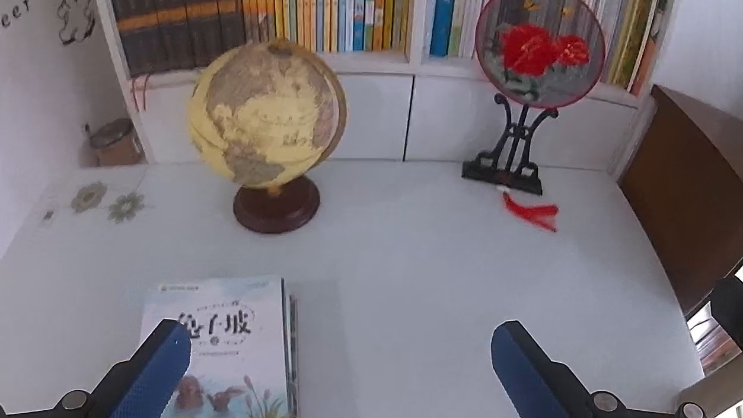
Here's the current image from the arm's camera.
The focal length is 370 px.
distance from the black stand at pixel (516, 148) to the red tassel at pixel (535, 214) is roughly 12 centimetres
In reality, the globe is 19 centimetres wide.
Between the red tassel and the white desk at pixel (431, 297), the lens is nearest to the white desk.
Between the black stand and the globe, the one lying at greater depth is the black stand.
